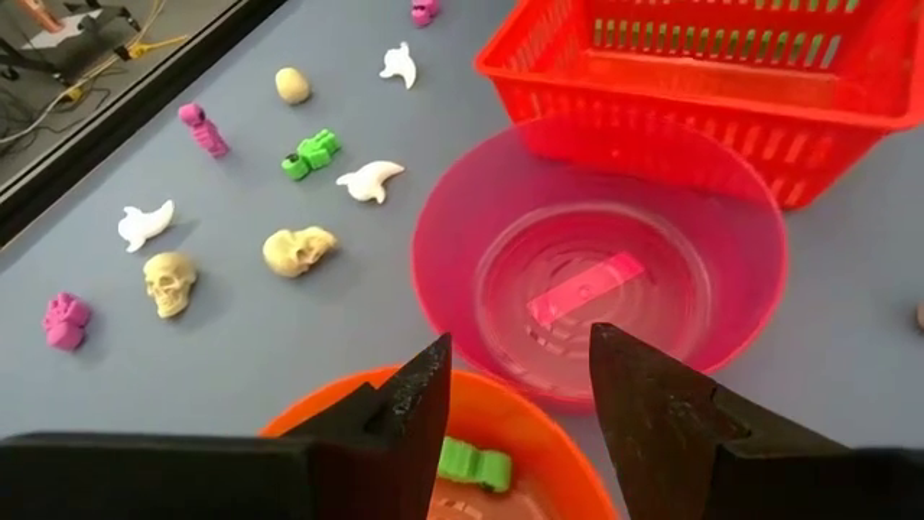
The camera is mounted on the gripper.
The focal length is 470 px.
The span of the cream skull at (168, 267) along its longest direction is 0.031m.
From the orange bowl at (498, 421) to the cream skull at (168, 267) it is 0.187m.
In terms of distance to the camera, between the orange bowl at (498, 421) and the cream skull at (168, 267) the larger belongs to the cream skull.
